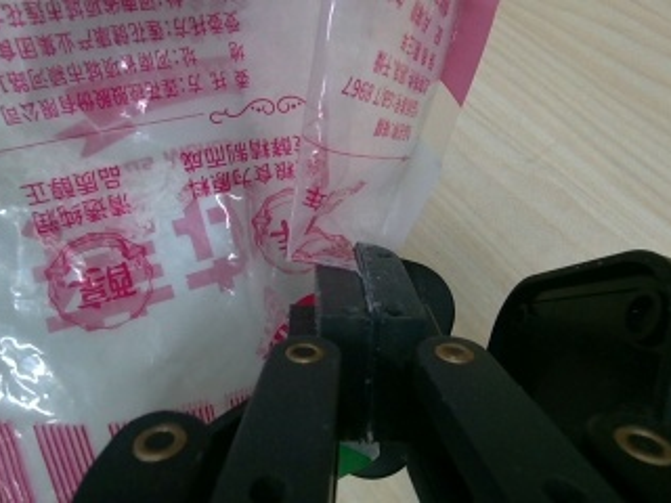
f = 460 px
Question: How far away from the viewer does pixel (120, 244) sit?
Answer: Roughly 129 mm.

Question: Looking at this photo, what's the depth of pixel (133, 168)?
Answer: 129 mm or so.

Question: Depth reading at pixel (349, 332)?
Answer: Estimated at 83 mm.

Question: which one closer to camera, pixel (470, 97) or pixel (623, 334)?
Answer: Pixel (623, 334) is closer.

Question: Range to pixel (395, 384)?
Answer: 83 mm.

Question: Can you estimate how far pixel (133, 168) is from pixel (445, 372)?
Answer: Somewhere around 105 mm.

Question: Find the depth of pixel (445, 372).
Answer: Maybe 68 mm.

